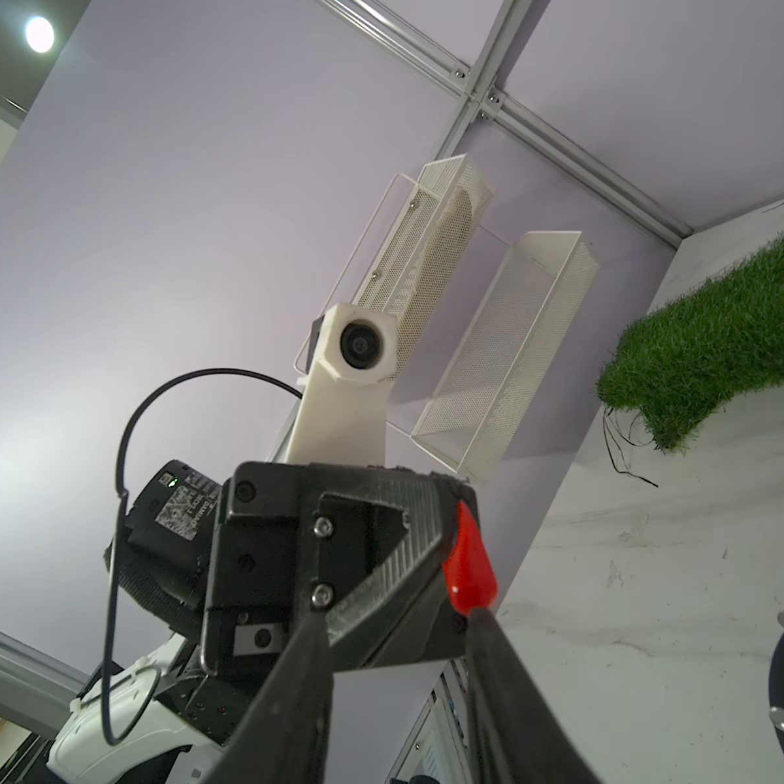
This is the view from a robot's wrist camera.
| the red cap depth value | 0.10m |
